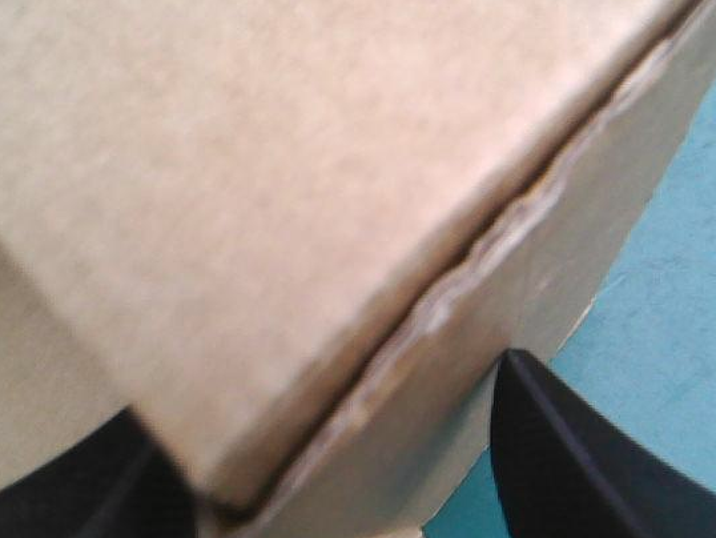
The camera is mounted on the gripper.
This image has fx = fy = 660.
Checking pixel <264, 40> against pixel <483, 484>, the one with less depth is pixel <264, 40>.
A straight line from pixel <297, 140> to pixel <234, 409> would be 0.030 m long.
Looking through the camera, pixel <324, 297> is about 0.067 m away.
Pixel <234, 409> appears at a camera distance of 0.065 m.
